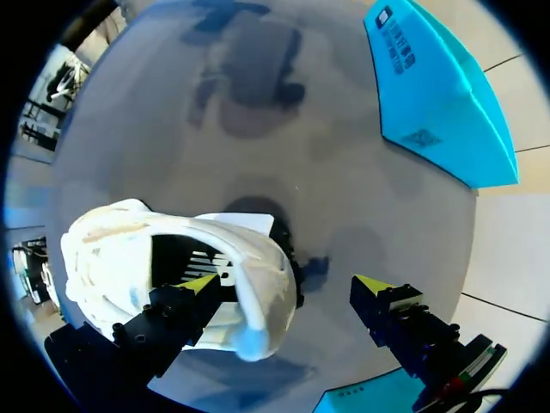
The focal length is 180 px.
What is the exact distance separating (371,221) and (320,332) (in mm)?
150

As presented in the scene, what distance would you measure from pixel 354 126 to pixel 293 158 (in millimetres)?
91

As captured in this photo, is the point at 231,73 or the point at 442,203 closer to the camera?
the point at 231,73

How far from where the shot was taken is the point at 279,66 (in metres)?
0.179

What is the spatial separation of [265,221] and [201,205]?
2.71 inches

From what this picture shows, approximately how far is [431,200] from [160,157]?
0.371m

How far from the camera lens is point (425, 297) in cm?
21.7

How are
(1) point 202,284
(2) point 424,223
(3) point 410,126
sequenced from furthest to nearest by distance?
(2) point 424,223 → (3) point 410,126 → (1) point 202,284

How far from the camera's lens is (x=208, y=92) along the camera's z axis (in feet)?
0.544

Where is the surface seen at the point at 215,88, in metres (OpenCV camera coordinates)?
(-0.086, -0.147, 0.167)

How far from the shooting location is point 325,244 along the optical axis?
0.186 metres

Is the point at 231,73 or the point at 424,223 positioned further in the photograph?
the point at 424,223

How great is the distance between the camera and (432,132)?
14.3 cm

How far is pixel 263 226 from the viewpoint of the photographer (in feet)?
0.506

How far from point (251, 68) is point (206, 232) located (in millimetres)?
210

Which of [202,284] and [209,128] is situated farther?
[209,128]

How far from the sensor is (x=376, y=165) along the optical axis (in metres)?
0.197

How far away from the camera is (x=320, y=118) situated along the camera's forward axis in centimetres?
18.6

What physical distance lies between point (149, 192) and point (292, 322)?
0.218m

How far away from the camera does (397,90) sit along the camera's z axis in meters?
0.159

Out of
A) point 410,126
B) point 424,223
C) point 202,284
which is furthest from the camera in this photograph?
point 424,223

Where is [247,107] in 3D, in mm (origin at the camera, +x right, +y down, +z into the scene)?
(-45, -116, 173)

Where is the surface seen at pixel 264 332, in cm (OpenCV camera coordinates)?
(-1.0, 5.0, 6.3)
